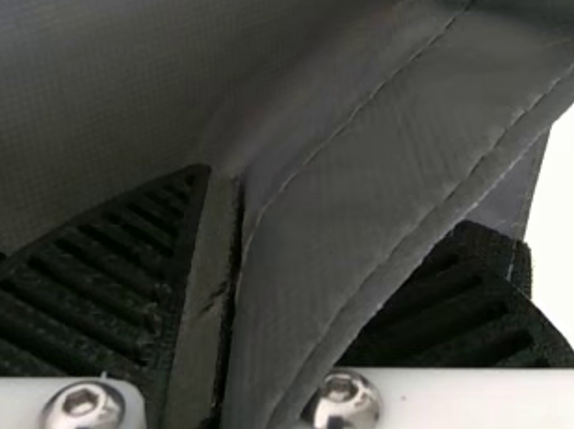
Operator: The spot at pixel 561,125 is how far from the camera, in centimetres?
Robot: 47 cm
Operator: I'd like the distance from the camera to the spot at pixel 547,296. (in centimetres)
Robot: 44 cm
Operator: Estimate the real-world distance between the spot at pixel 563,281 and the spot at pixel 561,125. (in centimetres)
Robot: 10 cm
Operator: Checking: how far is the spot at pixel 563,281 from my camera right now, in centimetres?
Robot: 45 cm
